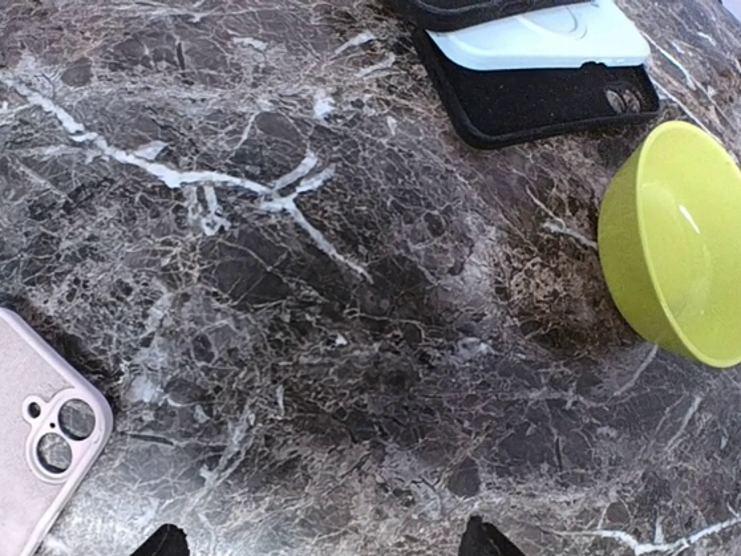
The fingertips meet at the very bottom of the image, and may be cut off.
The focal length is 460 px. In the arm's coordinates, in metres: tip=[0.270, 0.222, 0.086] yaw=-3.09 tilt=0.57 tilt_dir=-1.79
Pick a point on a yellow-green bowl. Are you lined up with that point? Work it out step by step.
Yellow-green bowl: pixel (680, 226)
Going straight down, the gripper lands at: (295, 474)
Error right in the image ~ 0.202 m
Error up in the image ~ 0.111 m
Image right, in the arm's axes = (cos(yaw), sin(yaw)) = (cos(-3.09), sin(-3.09)) = (-0.999, -0.052)
Image up, in the arm's axes = (-sin(yaw), cos(yaw)) = (0.052, -0.999)
Move = error right * image right + error up * image up = 0.202 * (-0.999, -0.052) + 0.111 * (0.052, -0.999) = (-0.196, -0.121) m
Target = tip + move = (0.270, 0.222) + (-0.196, -0.121) = (0.074, 0.101) m
Distance to move = sqrt((-0.196)**2 + (-0.121)**2) = 0.230 m
Lined up (within 0.02 m)? 0.230 >= 0.02, so no
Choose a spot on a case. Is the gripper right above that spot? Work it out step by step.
Case: pixel (498, 109)
Going straight down, the gripper lands at: (295, 474)
Error right in the image ~ 0.091 m
Error up in the image ~ 0.157 m
Image right, in the arm's axes = (cos(yaw), sin(yaw)) = (cos(-3.09), sin(-3.09)) = (-0.999, -0.052)
Image up, in the arm's axes = (-sin(yaw), cos(yaw)) = (0.052, -0.999)
Move = error right * image right + error up * image up = 0.091 * (-0.999, -0.052) + 0.157 * (0.052, -0.999) = (-0.083, -0.162) m
Target = tip + move = (0.270, 0.222) + (-0.083, -0.162) = (0.187, 0.060) m
Distance to move = sqrt((-0.083)**2 + (-0.162)**2) = 0.182 m
Lined up (within 0.02 m)? 0.182 >= 0.02, so no
